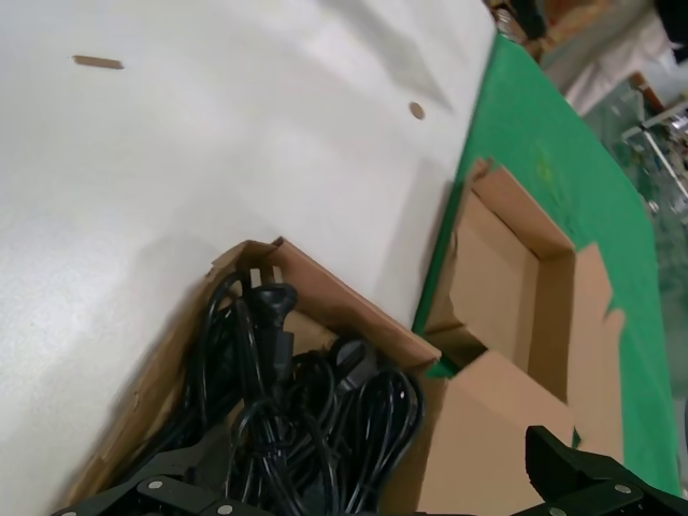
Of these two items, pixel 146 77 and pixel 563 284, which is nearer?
pixel 146 77

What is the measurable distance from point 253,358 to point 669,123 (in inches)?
203.35

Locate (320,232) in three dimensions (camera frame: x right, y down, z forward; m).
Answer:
(-0.024, -0.026, 0.399)

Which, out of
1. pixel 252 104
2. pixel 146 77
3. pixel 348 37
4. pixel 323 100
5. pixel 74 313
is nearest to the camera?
pixel 74 313

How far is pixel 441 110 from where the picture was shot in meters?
0.602

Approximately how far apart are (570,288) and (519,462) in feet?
0.871

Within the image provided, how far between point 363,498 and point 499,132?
57.9cm

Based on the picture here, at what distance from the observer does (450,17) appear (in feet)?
2.363

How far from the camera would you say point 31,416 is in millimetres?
232

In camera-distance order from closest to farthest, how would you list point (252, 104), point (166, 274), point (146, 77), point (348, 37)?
point (166, 274), point (146, 77), point (252, 104), point (348, 37)

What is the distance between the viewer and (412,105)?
559 mm

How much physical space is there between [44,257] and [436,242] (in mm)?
380

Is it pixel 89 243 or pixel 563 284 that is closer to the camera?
pixel 89 243

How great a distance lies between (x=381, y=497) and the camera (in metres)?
0.304

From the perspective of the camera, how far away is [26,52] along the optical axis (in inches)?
11.43

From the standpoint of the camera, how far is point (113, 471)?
0.231 metres

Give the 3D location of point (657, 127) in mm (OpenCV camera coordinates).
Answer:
(3075, -1318, 4116)

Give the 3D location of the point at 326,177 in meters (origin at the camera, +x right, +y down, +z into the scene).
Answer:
(-0.020, -0.083, 0.425)

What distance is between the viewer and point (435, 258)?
479 mm

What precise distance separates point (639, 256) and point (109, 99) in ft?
3.171

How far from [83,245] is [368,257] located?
0.247m

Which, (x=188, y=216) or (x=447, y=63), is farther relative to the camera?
(x=447, y=63)

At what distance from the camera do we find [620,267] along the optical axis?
794mm
